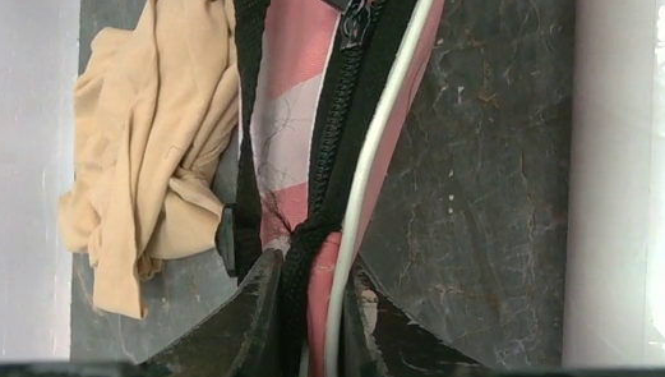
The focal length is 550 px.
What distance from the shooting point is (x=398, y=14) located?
123 millimetres

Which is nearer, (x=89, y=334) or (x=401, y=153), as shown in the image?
(x=401, y=153)

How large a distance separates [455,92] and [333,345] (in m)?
0.229

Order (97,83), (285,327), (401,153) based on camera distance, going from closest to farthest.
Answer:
(285,327)
(401,153)
(97,83)

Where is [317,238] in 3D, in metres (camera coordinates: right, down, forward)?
(-0.004, 0.011, 0.123)

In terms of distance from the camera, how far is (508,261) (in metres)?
0.294

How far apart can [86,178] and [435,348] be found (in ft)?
1.530

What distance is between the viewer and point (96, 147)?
46.6 centimetres

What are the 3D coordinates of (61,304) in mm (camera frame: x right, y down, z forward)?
(-281, 120, 562)

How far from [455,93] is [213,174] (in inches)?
8.00

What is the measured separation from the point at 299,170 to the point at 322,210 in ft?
0.080

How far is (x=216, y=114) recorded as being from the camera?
1.277 feet

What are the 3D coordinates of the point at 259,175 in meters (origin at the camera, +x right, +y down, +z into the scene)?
(-0.021, -0.004, 0.154)

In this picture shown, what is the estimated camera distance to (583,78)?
0.758 feet

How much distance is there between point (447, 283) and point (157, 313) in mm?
271

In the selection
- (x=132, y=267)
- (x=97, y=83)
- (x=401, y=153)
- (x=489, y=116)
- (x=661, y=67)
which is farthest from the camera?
(x=97, y=83)

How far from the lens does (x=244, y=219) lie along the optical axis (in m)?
0.153

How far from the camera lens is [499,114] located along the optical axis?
0.982 ft

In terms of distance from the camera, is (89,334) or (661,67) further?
(89,334)

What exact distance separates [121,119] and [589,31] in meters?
0.335

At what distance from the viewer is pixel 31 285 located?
1.804 ft

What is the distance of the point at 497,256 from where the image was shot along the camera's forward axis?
0.977 ft

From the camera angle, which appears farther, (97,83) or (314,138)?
(97,83)
